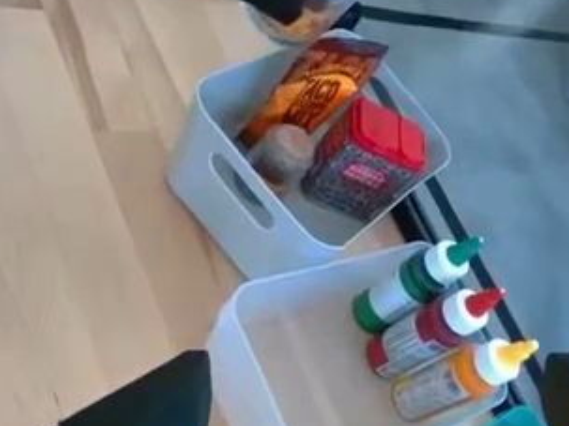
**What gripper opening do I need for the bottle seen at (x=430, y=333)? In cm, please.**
About 3.2 centimeters across.

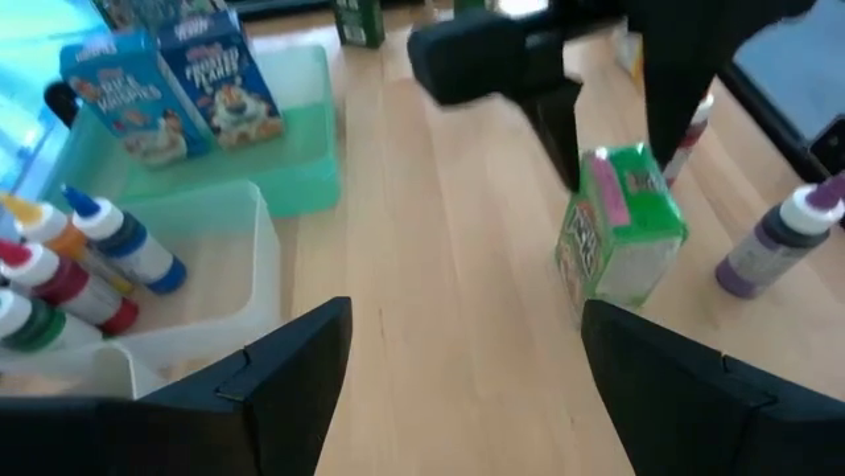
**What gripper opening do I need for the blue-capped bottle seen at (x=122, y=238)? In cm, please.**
About 3.5 centimeters across.

